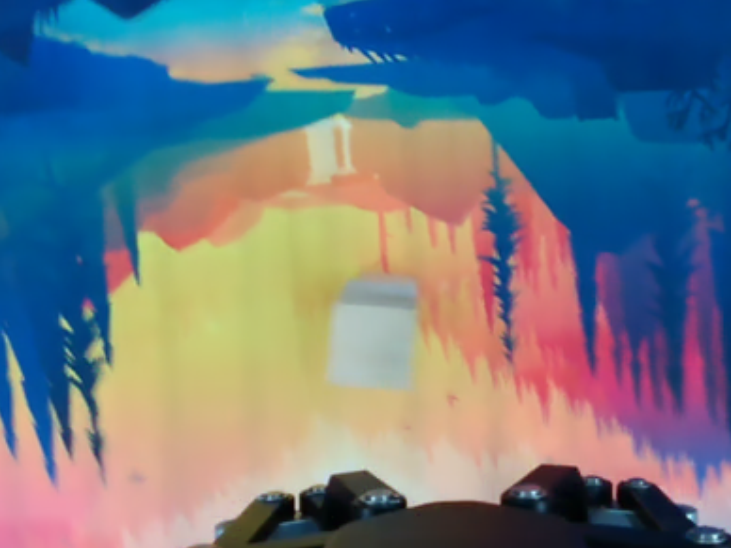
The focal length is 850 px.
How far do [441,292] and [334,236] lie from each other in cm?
6.0

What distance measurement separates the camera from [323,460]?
1.443ft

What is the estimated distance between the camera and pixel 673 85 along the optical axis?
15.70 inches

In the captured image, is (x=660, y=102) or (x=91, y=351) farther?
(x=91, y=351)

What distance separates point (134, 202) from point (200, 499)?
153mm

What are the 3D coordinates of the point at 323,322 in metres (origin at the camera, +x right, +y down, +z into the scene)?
(-0.021, 0.024, 0.428)

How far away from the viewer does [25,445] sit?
0.446 meters

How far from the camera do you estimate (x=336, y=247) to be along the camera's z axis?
1.383ft

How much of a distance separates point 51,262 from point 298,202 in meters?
0.122

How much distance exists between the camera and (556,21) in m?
0.397

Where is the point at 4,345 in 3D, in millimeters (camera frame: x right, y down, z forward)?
(-174, 35, 438)

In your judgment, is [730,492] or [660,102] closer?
[660,102]

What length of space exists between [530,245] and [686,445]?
0.134 meters

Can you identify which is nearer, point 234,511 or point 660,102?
point 660,102

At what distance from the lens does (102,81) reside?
41.4cm

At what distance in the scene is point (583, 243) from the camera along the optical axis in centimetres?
41.4

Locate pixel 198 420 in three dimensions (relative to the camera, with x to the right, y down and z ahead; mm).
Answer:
(-83, 73, 439)

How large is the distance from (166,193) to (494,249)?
0.161 meters

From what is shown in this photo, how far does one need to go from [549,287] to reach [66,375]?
9.53 inches

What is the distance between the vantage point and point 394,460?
0.438m

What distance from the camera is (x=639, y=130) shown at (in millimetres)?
403
